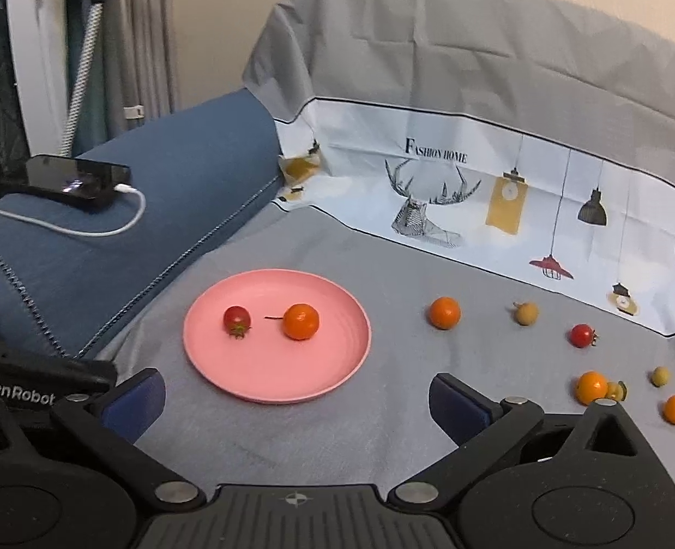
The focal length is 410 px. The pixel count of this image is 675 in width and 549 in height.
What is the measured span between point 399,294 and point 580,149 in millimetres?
445

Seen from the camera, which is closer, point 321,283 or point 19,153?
point 321,283

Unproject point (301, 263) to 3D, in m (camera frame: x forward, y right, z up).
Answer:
(0.560, -0.050, 0.015)

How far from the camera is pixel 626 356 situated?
454 mm

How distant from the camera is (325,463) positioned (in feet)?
1.089

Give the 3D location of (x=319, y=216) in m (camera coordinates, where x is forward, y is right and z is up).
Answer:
(0.659, -0.028, 0.093)

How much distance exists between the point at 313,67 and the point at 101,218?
0.509m

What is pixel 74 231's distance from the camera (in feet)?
1.073

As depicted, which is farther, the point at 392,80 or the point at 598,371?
the point at 392,80

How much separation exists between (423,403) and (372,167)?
497 mm

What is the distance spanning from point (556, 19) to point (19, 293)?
2.874 ft

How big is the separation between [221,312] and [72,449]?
15.71 inches

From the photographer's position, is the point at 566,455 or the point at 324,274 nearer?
the point at 566,455

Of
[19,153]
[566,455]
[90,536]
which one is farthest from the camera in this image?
[19,153]

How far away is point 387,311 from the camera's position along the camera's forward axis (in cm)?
50.8

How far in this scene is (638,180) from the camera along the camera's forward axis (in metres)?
0.592

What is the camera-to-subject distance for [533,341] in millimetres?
478

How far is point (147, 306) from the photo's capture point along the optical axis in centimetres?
43.5

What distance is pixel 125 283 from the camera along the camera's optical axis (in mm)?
399

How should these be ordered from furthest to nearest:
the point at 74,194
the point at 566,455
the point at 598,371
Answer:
the point at 598,371, the point at 74,194, the point at 566,455

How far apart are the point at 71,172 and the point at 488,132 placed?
2.115 ft

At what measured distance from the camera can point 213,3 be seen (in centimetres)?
87.7

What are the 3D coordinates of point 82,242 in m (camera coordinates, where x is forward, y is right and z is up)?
(0.339, -0.246, 0.032)
